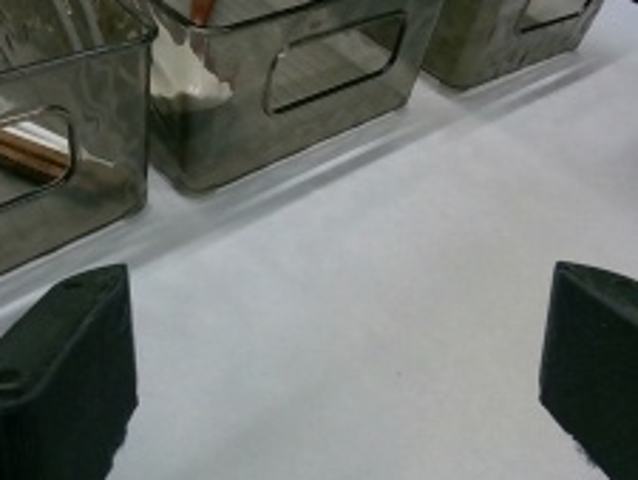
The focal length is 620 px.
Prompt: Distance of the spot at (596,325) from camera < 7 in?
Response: Yep

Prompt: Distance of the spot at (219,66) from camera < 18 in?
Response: Yep

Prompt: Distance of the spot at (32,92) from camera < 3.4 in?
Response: Nope

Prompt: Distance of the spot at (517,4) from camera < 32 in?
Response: Yep

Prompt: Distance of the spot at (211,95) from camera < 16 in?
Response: Yep

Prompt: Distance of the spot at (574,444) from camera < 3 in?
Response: Nope

